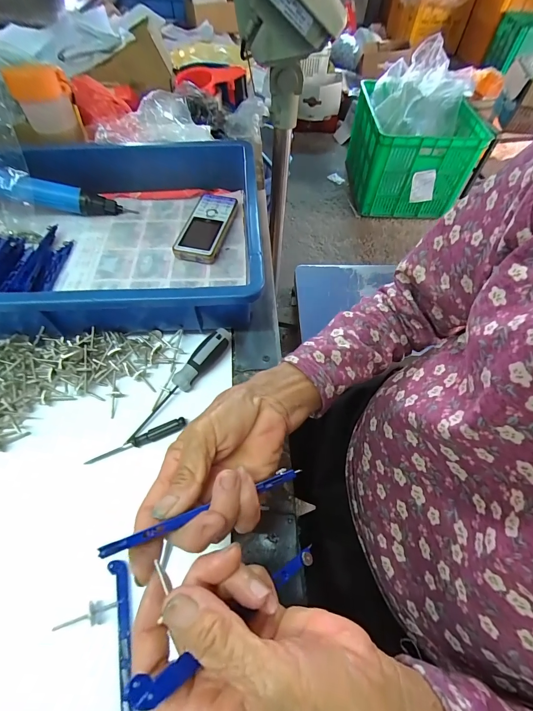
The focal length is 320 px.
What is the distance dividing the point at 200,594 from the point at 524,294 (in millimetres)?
230

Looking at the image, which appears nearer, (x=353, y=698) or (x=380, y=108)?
(x=353, y=698)

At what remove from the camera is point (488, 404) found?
0.18 metres

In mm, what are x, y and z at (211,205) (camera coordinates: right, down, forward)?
(-79, -215, 459)

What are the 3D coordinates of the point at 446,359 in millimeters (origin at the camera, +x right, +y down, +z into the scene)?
(150, 3, 267)

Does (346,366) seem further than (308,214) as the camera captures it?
No

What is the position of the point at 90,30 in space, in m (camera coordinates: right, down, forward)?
(-0.345, -0.635, 0.625)

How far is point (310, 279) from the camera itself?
3.915 feet

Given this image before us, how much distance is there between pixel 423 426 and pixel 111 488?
27.9 centimetres

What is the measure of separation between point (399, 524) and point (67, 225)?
0.54m

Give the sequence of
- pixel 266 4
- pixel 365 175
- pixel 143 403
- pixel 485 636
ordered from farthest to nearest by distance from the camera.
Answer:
pixel 365 175
pixel 266 4
pixel 143 403
pixel 485 636

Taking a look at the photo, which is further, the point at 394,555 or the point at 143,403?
the point at 143,403

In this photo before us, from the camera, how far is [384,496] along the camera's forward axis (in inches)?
10.83

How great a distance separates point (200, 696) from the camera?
134 mm

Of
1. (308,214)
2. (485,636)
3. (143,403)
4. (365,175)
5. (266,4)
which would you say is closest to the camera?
(485,636)

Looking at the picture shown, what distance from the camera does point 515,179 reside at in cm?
20.4

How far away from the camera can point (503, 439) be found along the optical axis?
0.18m

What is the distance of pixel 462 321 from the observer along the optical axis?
0.853ft

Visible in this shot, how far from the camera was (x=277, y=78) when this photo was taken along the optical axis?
23.03 inches

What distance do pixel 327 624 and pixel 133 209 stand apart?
531mm

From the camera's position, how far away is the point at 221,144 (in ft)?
1.47

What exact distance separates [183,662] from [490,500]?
19.3 centimetres

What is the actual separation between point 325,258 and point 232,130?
0.91m
